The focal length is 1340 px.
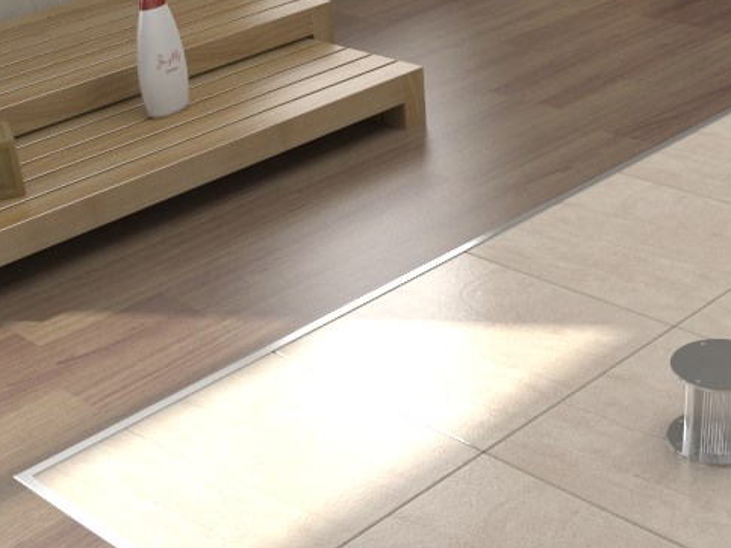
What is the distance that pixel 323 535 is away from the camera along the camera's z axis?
6.13ft

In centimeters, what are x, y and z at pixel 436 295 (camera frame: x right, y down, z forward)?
(13, 4, 249)

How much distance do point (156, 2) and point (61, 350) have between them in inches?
36.3

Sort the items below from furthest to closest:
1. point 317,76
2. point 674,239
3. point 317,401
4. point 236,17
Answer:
1. point 236,17
2. point 317,76
3. point 674,239
4. point 317,401

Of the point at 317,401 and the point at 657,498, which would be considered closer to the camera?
the point at 657,498

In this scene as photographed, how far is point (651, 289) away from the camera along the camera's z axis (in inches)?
96.6

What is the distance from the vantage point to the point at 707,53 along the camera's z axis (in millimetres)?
3631

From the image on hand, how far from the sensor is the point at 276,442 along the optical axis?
2.09 m

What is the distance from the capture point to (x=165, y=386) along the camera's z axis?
227 centimetres

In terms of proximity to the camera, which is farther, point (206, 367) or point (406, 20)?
point (406, 20)

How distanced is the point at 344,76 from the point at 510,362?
119 centimetres

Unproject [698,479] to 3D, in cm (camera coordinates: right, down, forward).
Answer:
(48, 30, 192)

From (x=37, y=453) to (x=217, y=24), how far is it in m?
1.59

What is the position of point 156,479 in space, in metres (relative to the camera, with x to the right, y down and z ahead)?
(-0.32, 0.31, 2.02)

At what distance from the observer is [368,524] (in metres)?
1.88

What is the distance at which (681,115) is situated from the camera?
3.23 metres

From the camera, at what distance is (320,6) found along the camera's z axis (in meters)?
3.51

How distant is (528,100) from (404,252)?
2.93 ft

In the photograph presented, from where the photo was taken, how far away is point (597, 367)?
7.29 ft

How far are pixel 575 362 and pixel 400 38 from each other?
1917 millimetres

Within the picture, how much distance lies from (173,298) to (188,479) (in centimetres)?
61

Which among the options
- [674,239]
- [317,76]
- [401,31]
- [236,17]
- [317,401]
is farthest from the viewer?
[401,31]

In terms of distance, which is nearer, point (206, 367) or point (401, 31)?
point (206, 367)
